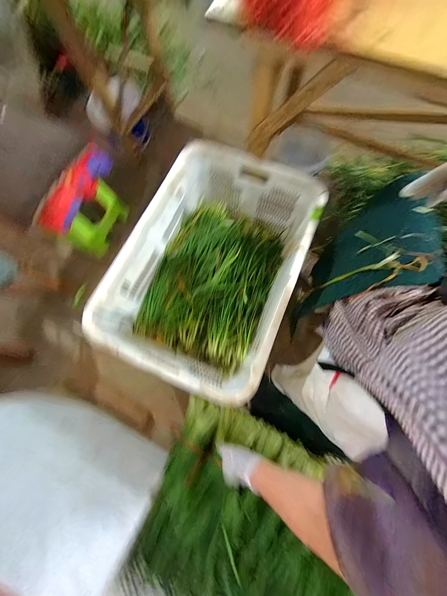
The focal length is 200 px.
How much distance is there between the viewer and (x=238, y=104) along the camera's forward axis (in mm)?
1331

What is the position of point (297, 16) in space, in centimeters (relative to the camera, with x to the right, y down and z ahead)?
(14.0, -52.9, 37.7)

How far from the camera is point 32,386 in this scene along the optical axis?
71.0 centimetres

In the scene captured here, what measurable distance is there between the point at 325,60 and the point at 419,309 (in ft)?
1.760

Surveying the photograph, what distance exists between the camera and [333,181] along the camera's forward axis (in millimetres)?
1066

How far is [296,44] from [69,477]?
1070 mm

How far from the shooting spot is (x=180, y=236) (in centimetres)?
75.0

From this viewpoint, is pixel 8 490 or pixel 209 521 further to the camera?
pixel 209 521

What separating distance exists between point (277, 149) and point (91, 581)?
1606 millimetres

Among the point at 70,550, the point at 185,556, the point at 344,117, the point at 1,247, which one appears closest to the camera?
the point at 70,550

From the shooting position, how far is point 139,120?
1028 millimetres

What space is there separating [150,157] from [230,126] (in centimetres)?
59.4

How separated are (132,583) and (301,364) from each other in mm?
723

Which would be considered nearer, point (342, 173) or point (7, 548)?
point (7, 548)

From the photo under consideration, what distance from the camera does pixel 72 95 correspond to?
3.896 ft

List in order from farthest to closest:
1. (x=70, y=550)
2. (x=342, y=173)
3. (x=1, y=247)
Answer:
(x=342, y=173)
(x=1, y=247)
(x=70, y=550)

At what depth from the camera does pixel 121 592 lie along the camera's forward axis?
19.53 inches

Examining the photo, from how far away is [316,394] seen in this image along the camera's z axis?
45.2 centimetres

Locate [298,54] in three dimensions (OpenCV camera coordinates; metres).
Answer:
(0.158, -0.509, 0.421)

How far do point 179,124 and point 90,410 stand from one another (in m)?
1.419

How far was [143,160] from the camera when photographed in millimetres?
1158

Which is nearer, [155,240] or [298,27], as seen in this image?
[298,27]

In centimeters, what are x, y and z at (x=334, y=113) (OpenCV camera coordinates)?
(46.3, -77.0, 83.9)
